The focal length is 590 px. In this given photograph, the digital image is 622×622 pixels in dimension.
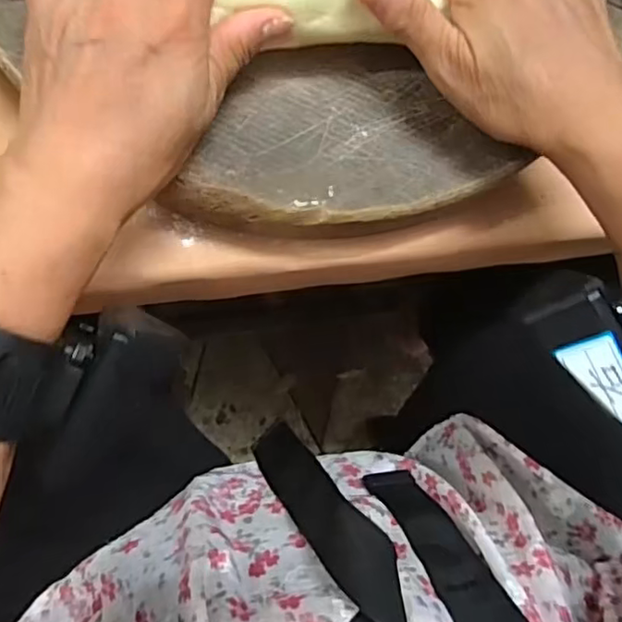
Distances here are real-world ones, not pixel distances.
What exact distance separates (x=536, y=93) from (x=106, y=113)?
0.549 feet

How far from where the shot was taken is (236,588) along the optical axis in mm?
304

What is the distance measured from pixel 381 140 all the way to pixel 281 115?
4.8 centimetres

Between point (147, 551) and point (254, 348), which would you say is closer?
point (147, 551)

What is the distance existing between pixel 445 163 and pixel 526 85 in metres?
0.055

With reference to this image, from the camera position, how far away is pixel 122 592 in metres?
0.336

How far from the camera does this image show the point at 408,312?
88.0 centimetres

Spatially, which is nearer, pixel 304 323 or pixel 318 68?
pixel 318 68

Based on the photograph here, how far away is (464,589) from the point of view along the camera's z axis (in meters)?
0.298

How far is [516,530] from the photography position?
1.178 feet

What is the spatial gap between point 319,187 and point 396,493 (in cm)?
19.4

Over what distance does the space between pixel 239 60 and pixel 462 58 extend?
0.300ft

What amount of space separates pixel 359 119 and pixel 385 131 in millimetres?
14

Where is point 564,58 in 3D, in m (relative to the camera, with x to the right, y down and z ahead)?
(0.101, -0.102, 0.225)

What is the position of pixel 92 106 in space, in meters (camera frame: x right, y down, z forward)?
(-0.080, -0.076, 0.207)

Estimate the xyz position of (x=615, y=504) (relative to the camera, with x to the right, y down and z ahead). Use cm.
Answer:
(22.0, 13.4, 45.7)

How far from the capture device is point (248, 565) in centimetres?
32.4

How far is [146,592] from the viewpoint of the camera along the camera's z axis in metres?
0.321

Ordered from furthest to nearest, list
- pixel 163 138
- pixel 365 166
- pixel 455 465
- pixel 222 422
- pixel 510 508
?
pixel 222 422
pixel 455 465
pixel 510 508
pixel 365 166
pixel 163 138

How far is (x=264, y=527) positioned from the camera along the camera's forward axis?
0.349 meters

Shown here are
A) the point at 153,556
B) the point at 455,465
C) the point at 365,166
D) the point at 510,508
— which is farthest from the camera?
the point at 455,465

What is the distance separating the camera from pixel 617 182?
0.748ft
